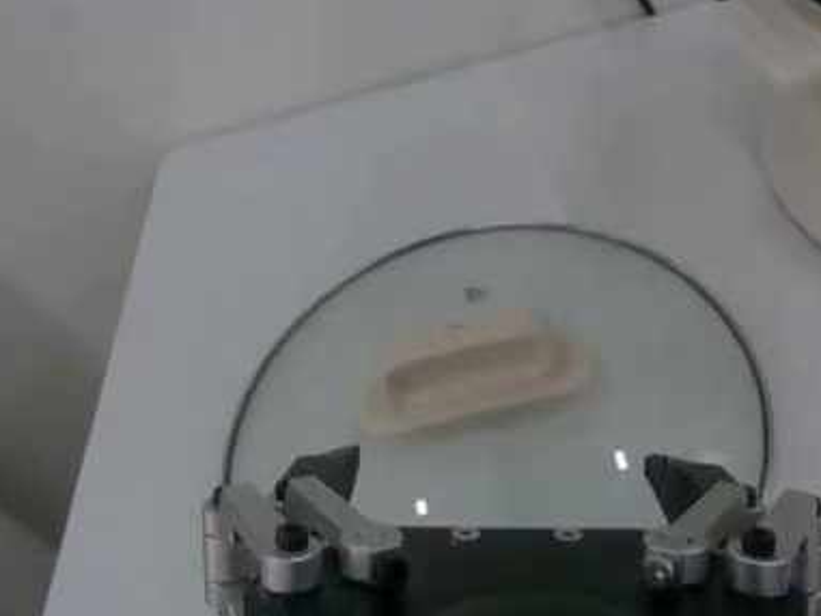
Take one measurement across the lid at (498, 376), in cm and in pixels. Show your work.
Physical size ~ 27.3 cm
Endpoints: (255, 376), (757, 376)
Size in pixels = 757 - 255 = 502 px
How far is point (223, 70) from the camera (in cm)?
58.0
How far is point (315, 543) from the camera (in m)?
0.15
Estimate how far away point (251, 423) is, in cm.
39.3
